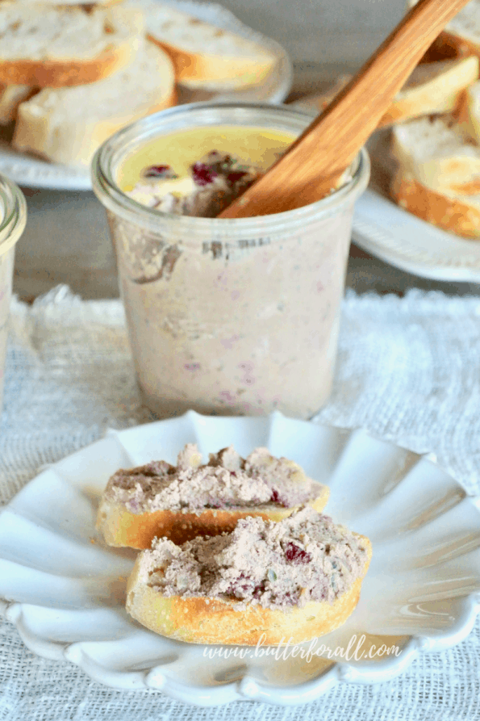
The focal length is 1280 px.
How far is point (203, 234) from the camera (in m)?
0.406
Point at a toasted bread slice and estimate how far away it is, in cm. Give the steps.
Location: (250, 584)
Edge pixels: (127, 598), (366, 569)
Size in pixels = √((366 - 127)² + (598 - 569)²) = 241 px
True size ≈ 6.5 cm
Depth = focal length × true size / size in pixels = 1280 × 6.5 / 241 = 34.5 cm
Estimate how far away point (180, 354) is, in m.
0.443
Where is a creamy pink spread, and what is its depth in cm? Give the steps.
Location: (260, 563)
Edge pixels: (141, 571), (367, 555)
Size in pixels = √((367 - 141)² + (571 - 555)²) = 227 px
True size ≈ 6.2 cm
Depth = focal length × true size / size in pixels = 1280 × 6.2 / 227 = 35.0 cm
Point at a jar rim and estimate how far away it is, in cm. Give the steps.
Location: (196, 223)
Edge pixels: (92, 167), (365, 184)
Size in pixels = √((365 - 92)² + (184 - 167)²) = 274 px
True size ≈ 9.0 cm
Depth = focal length × true size / size in pixels = 1280 × 9.0 / 274 = 42.0 cm
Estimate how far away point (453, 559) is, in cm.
36.9
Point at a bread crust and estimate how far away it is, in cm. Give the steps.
Location: (237, 621)
Edge pixels: (131, 614), (353, 609)
Size in pixels = √((353 - 131)² + (614 - 609)²) = 222 px
True size ≈ 6.0 cm
Depth = focal length × true size / size in pixels = 1280 × 6.0 / 222 = 34.6 cm
